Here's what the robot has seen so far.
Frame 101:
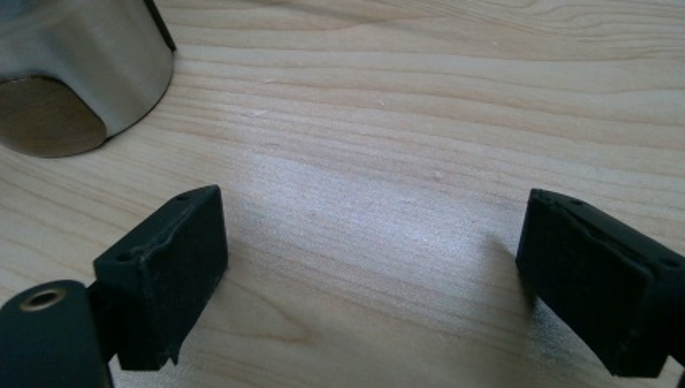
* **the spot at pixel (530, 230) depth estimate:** 8.3 cm
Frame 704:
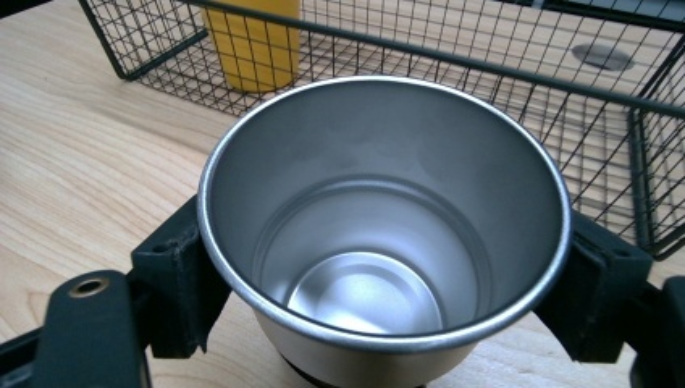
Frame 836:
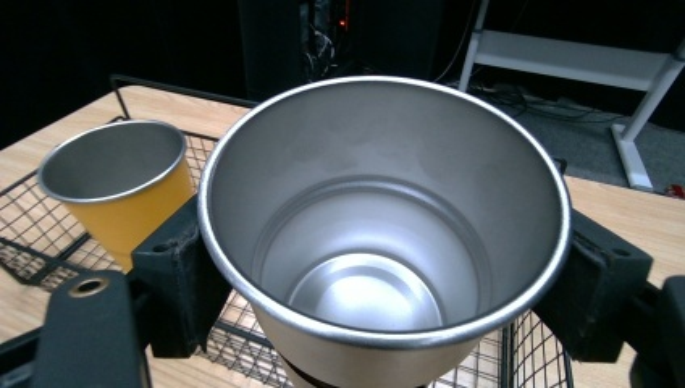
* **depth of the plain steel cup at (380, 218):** 11.7 cm
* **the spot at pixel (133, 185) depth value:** 26.9 cm
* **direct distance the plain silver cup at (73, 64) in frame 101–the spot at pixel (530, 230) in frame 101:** 12.6 cm
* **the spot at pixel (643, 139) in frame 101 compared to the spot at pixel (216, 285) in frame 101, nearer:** The spot at pixel (216, 285) in frame 101
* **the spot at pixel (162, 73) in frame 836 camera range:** 132.7 cm
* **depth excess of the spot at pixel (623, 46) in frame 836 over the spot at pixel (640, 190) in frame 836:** 31.9 cm
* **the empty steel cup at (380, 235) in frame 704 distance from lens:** 12.0 cm
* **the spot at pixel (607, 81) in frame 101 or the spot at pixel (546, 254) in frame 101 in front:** The spot at pixel (546, 254) in frame 101
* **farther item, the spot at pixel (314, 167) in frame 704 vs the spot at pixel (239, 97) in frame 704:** The spot at pixel (239, 97) in frame 704
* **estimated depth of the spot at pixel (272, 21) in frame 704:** 17.4 cm
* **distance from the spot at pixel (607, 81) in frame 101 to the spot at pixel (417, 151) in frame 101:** 8.0 cm
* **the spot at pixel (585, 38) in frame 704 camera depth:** 33.1 cm
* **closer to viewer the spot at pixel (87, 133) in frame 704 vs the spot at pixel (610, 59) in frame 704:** The spot at pixel (87, 133) in frame 704
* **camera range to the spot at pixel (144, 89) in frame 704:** 27.4 cm
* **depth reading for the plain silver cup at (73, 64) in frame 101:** 9.5 cm
